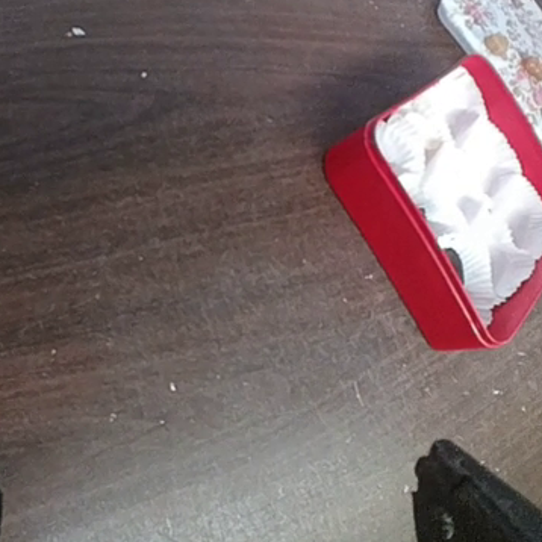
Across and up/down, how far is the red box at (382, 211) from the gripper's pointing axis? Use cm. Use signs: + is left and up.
(-11.5, -4.6)
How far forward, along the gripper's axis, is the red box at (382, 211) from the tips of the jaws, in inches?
9.1
